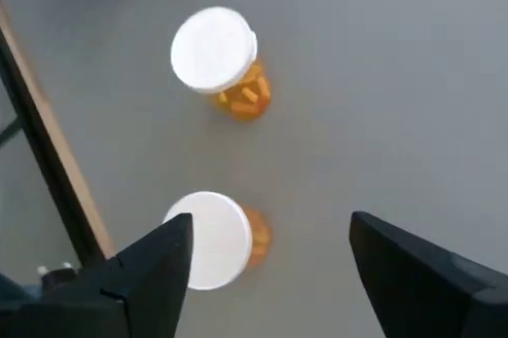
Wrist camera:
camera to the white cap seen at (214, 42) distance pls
17 cm
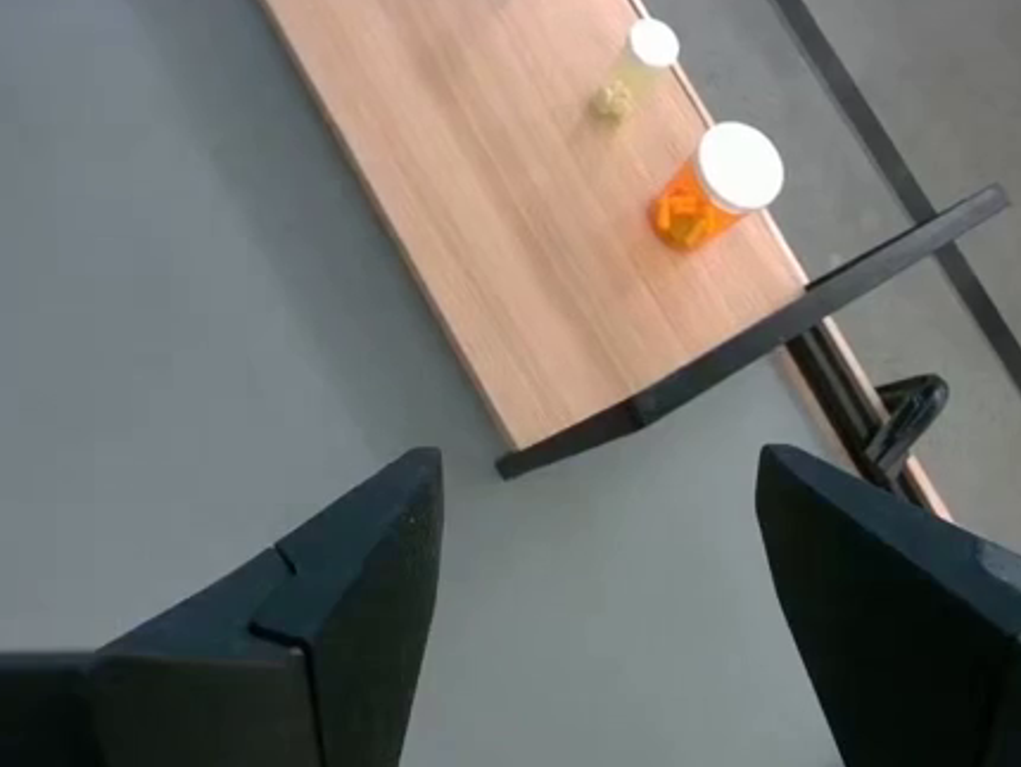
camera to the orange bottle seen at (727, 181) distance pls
36 cm
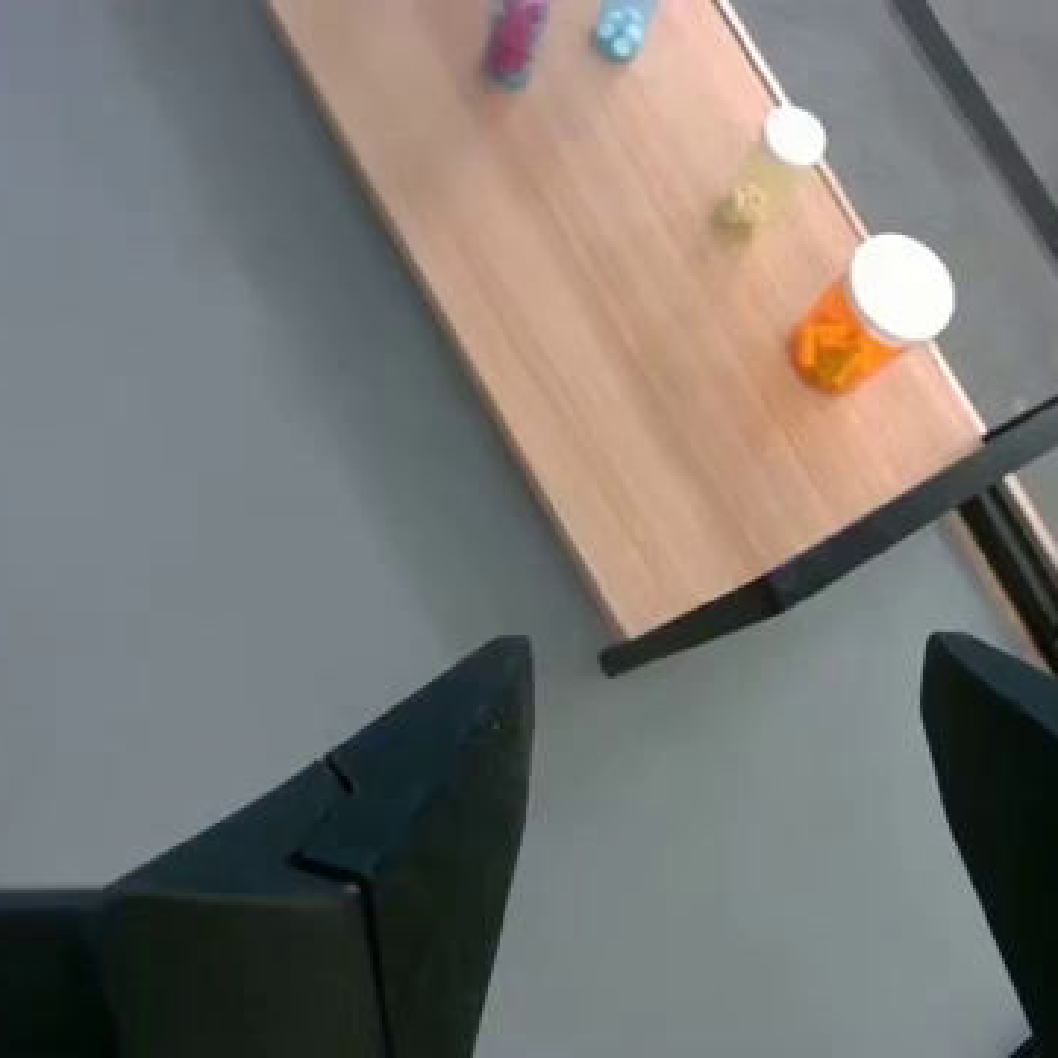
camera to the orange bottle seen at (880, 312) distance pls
36 cm
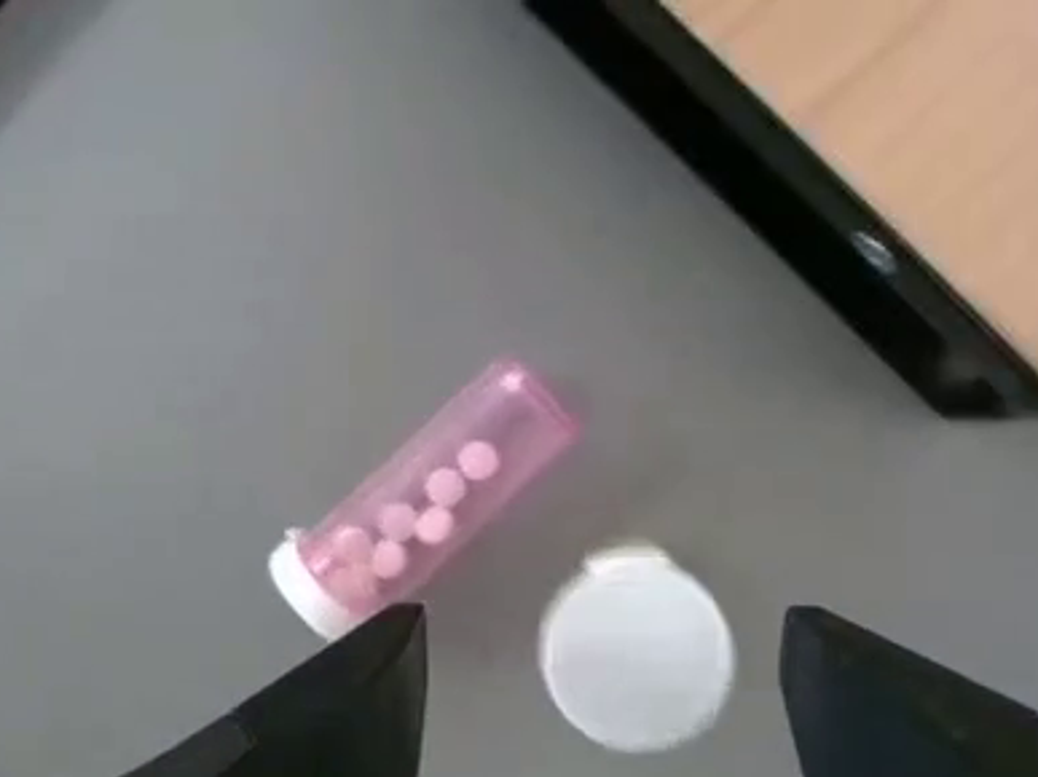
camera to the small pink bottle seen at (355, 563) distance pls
17 cm
